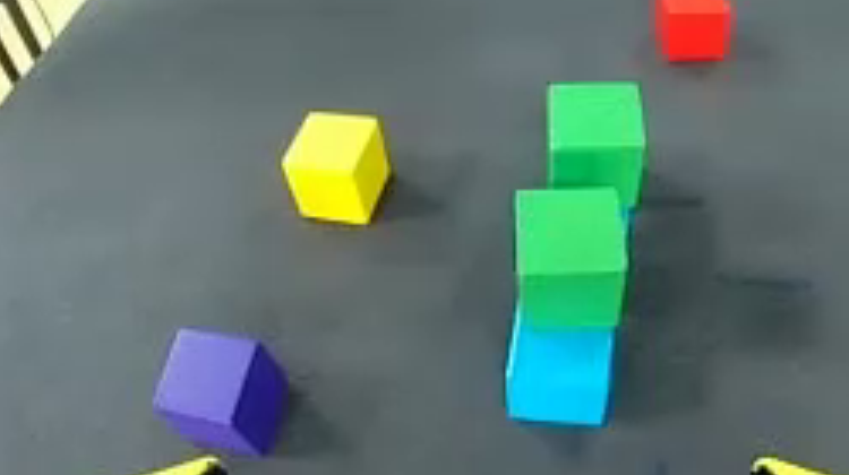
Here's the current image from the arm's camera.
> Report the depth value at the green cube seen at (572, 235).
The camera is 19.6cm from the green cube seen at (572, 235).
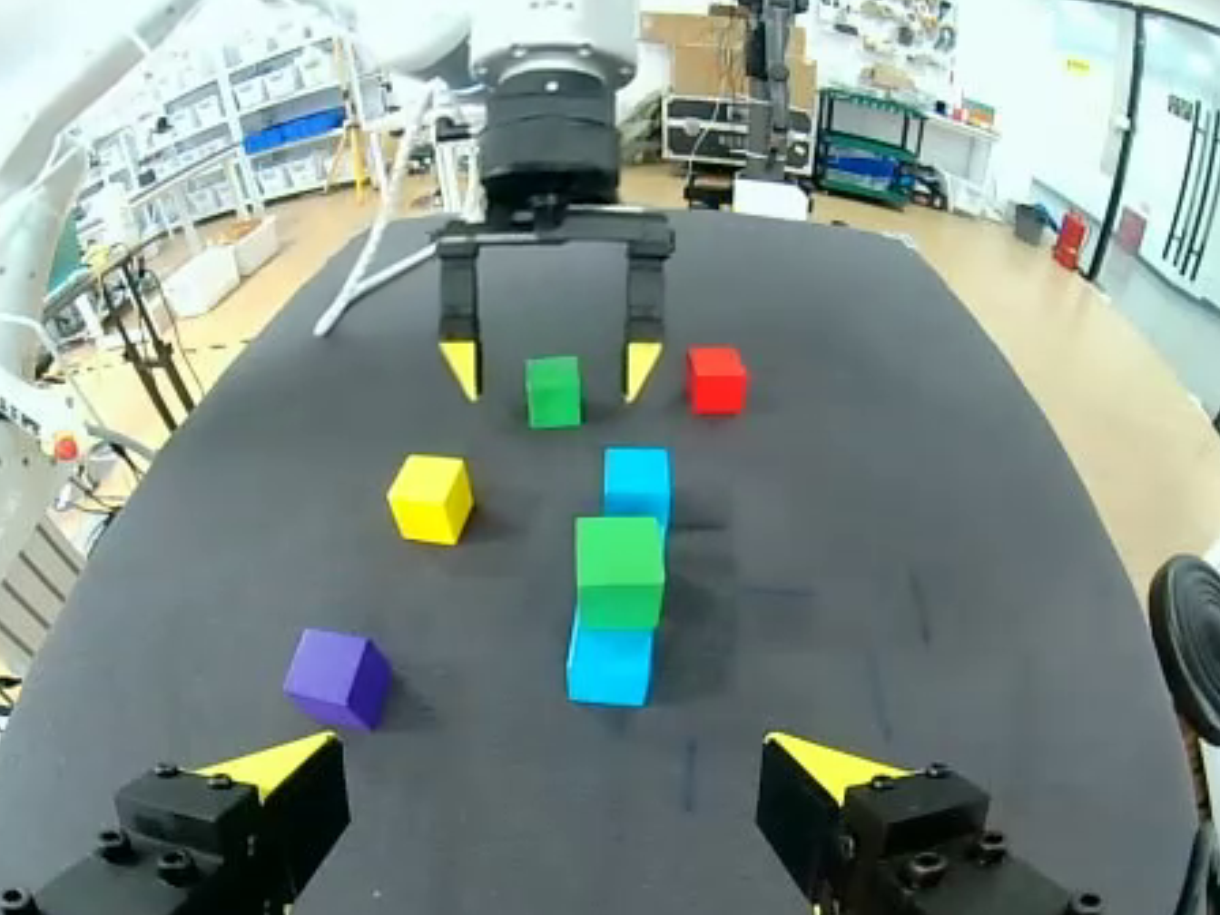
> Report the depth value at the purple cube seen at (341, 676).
The camera is 20.2cm from the purple cube seen at (341, 676).
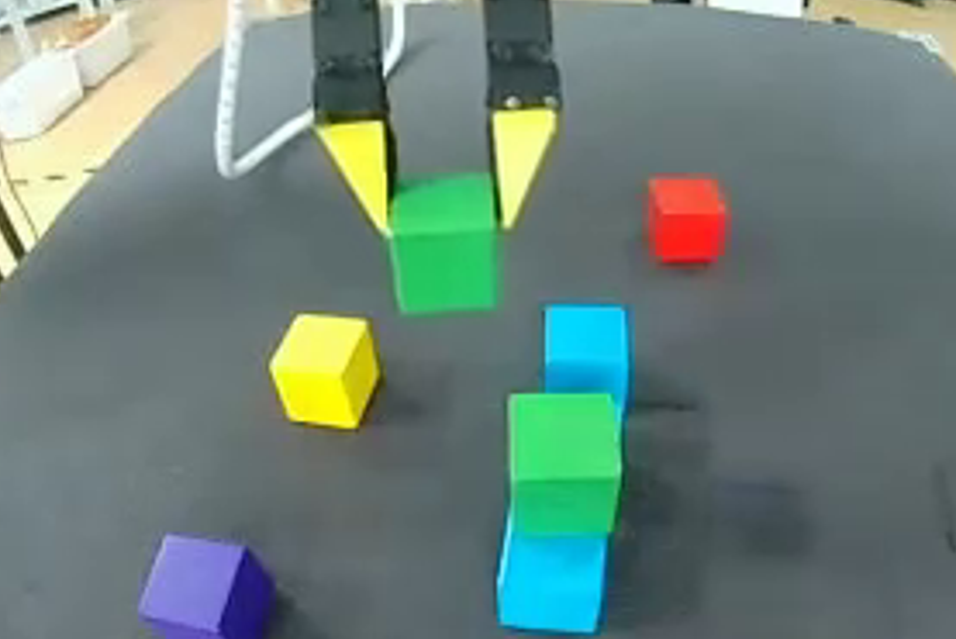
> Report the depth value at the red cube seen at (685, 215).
The camera is 31.9cm from the red cube seen at (685, 215).
